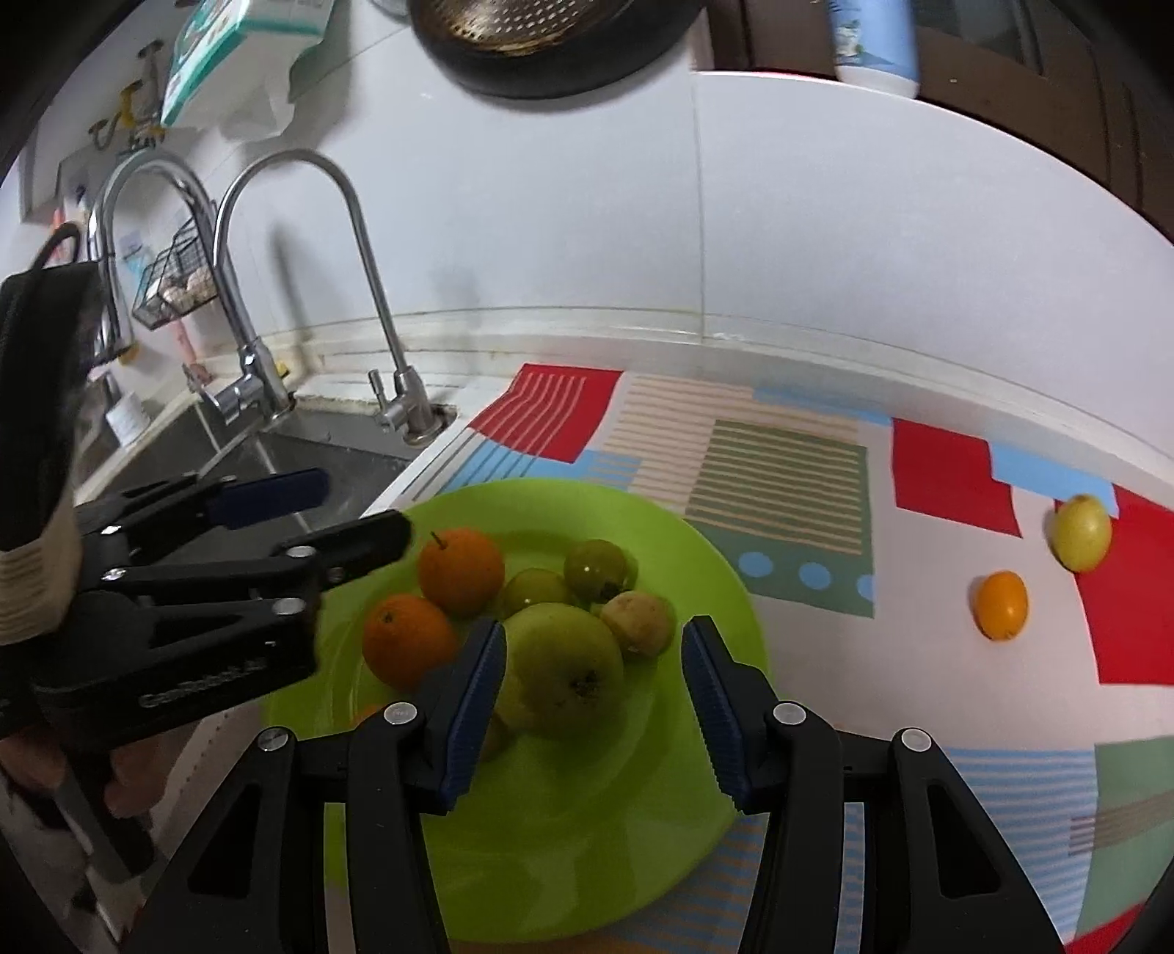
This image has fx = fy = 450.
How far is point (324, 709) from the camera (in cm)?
16.0
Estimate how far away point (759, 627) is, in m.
0.166
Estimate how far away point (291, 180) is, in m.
0.323
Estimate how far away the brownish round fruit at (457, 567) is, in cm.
19.7
